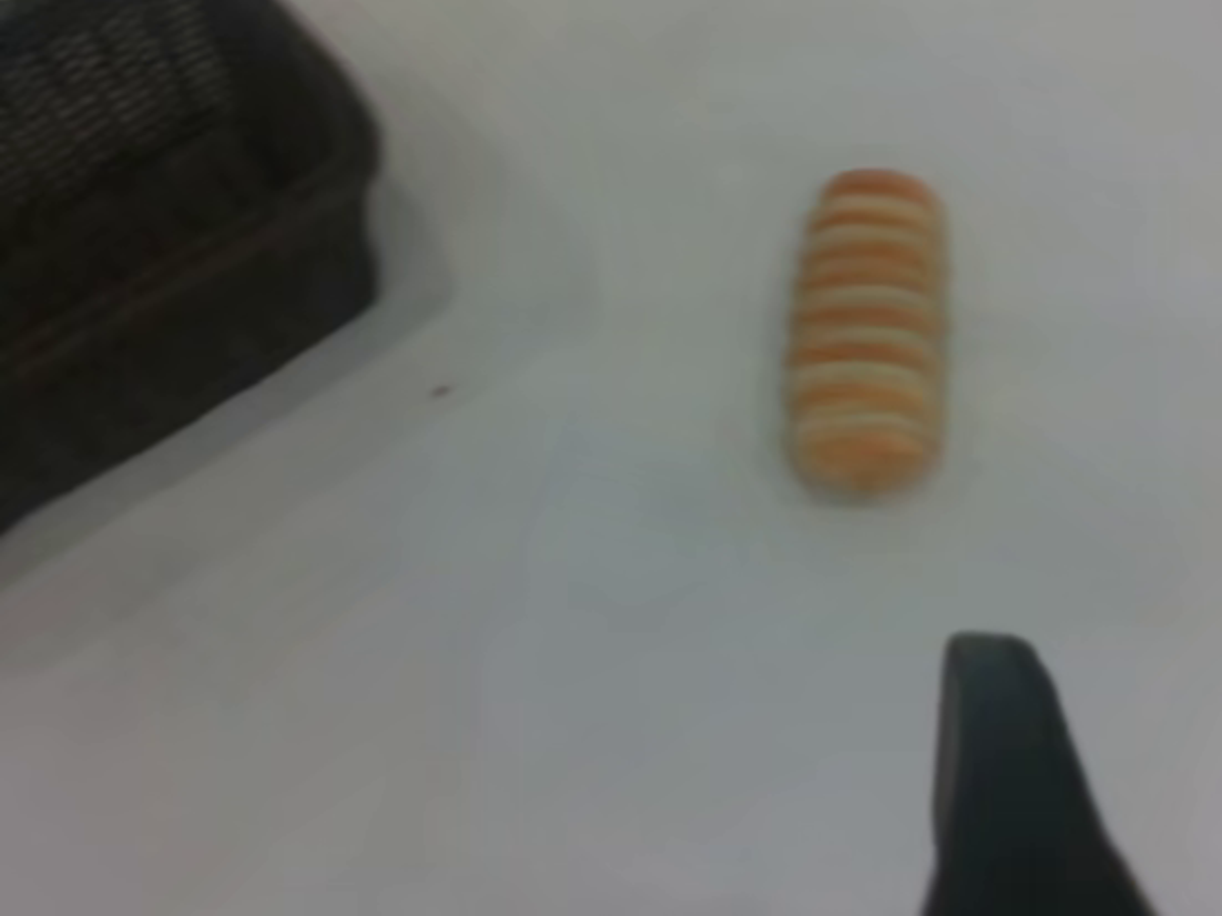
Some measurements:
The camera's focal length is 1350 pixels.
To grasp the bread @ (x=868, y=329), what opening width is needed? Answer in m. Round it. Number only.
0.06
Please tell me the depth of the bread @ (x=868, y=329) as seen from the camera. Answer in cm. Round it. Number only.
52
